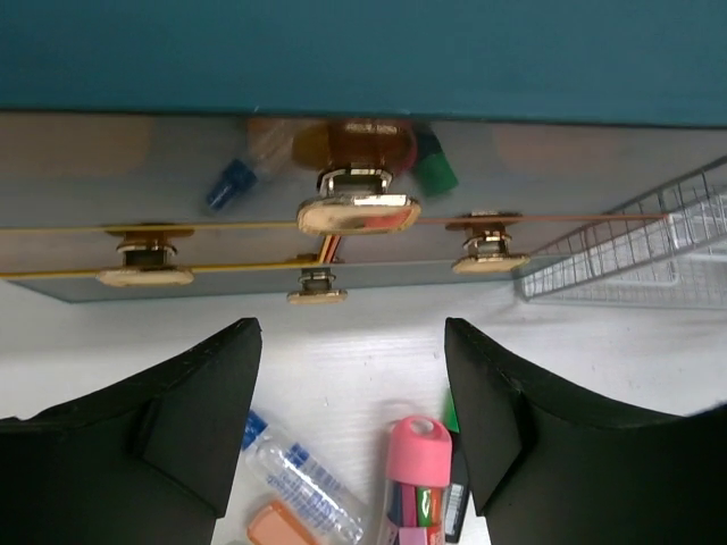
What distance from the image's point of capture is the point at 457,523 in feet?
0.989

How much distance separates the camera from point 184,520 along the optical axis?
0.088 metres

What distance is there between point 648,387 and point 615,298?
7.7 cm

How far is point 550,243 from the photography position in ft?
0.822

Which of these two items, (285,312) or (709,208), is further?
(285,312)

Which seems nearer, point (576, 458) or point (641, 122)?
point (576, 458)

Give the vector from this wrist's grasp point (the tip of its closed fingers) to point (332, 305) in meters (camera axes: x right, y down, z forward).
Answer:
(-0.020, 0.004, 0.182)

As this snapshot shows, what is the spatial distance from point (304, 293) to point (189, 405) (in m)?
0.185

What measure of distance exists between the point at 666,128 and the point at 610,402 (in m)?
0.095

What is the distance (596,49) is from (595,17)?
0.45 inches

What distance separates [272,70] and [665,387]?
15.76 inches

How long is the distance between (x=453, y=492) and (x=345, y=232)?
23.6cm

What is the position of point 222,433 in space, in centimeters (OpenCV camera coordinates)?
(-3.6, 3.9, 11.1)

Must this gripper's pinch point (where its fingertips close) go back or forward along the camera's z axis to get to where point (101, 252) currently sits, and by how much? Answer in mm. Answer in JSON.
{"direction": "forward", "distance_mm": 44}

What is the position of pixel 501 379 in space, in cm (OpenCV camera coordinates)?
(2.7, 2.0, 8.9)

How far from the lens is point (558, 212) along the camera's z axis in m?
0.199

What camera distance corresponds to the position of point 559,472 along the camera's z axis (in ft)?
0.195

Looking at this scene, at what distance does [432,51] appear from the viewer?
0.117 meters

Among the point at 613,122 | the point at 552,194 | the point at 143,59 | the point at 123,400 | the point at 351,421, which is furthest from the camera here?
the point at 351,421

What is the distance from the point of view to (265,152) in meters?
0.123

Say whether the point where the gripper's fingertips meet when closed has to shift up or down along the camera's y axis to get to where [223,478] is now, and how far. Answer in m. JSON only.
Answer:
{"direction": "down", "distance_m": 0.034}

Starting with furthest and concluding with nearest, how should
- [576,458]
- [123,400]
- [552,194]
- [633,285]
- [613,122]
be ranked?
[633,285] → [552,194] → [613,122] → [123,400] → [576,458]

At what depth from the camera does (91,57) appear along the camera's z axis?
0.099m

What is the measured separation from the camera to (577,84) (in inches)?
4.85

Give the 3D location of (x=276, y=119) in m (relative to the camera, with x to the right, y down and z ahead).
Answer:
(-0.022, -0.039, 0.107)

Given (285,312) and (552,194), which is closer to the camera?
(552,194)

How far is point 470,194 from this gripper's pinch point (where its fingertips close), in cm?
6.9
